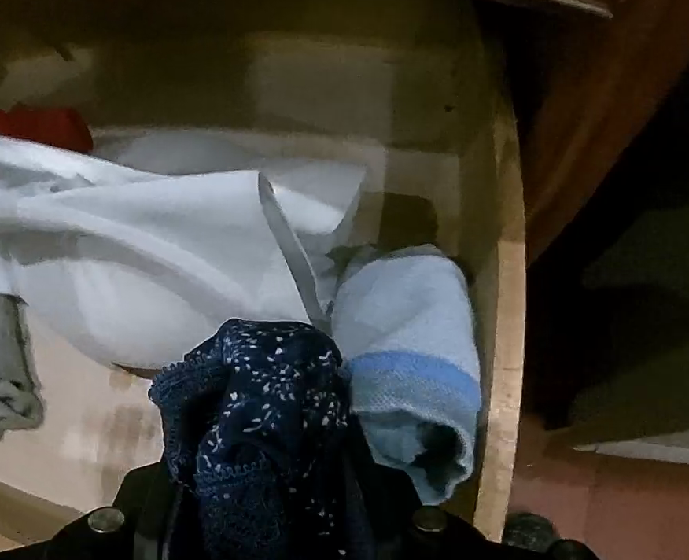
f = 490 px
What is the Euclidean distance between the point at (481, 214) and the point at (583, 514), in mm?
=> 409 mm
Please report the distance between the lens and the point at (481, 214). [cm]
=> 18.1 cm
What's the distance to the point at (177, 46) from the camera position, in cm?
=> 26.3 cm
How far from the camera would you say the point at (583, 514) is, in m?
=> 0.421 m
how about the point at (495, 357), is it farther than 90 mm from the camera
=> yes
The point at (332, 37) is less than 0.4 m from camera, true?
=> yes
